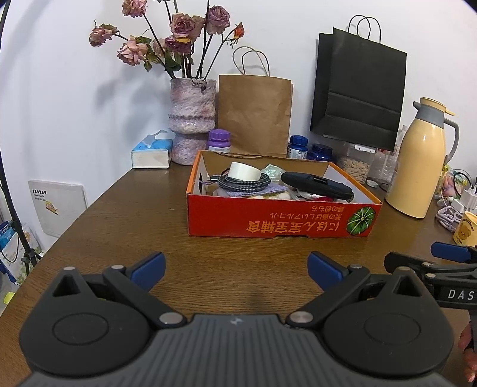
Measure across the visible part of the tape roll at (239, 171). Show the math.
Real span ≈ 5.1 cm
Edges: (229, 168), (260, 177)
Span in the image = √((260 - 229)² + (177 - 168)²) = 32 px
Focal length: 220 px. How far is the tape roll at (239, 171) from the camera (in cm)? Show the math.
Distance from the camera = focal length × real span / span in the image = 220 × 5.1 / 32 = 35.1 cm
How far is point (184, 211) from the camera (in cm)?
38.9
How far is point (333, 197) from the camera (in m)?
0.35
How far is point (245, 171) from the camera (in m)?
0.35
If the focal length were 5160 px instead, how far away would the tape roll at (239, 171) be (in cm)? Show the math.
Distance from the camera = focal length × real span / span in the image = 5160 × 5.1 / 32 = 822.4 cm
